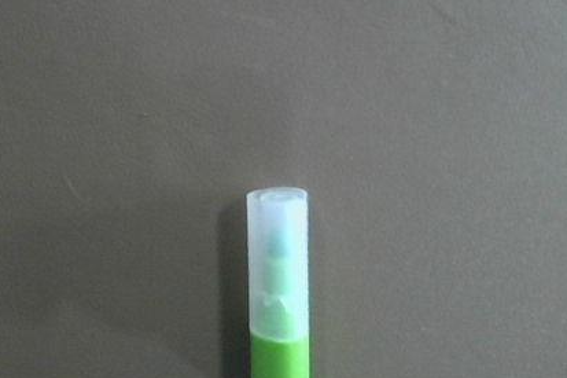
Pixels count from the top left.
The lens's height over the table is 0.166 meters.
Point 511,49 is 0.000 meters above the table.
